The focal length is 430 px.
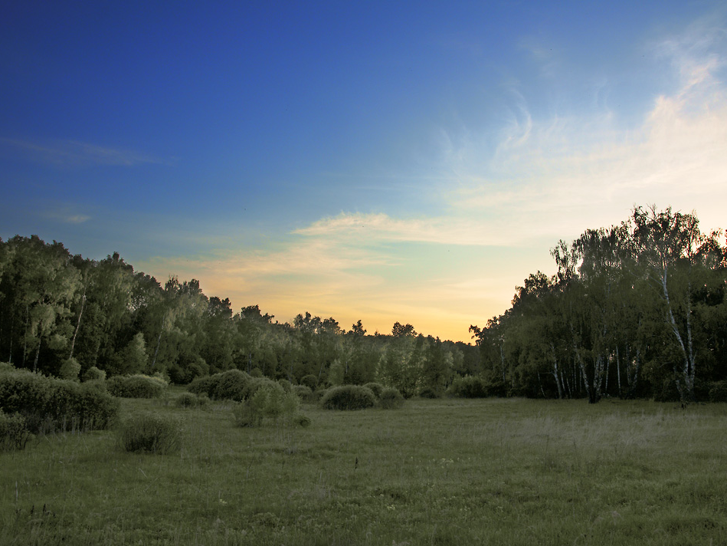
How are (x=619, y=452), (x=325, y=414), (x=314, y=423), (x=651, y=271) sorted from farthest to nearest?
(x=651, y=271), (x=325, y=414), (x=314, y=423), (x=619, y=452)

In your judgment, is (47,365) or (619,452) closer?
(619,452)

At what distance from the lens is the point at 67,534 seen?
599cm

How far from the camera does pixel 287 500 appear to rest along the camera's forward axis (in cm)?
768

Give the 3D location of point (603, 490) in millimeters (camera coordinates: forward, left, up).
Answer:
(8176, -4590, -4156)

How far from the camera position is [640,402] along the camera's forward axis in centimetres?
3186

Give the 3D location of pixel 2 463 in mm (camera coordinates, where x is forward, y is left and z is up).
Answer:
(10094, 8198, -4337)

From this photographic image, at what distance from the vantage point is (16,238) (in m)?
44.8

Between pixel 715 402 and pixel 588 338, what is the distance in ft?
35.9

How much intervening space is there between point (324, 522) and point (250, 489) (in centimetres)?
244

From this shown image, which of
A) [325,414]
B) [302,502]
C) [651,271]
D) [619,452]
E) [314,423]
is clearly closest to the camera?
[302,502]

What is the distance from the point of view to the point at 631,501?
7.51 m

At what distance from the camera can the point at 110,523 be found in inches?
255

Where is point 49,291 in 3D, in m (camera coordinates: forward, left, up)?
(41.90, 29.69, -1.73)

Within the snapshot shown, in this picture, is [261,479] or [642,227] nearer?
[261,479]

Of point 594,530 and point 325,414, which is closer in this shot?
point 594,530

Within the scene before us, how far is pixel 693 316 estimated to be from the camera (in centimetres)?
3029

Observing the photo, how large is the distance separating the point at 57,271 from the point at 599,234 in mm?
50296

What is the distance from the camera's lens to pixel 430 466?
10676 millimetres

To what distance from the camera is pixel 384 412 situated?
26.8 metres

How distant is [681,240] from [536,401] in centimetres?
1792

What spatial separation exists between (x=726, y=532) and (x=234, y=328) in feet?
234

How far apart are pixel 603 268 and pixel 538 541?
32945 mm
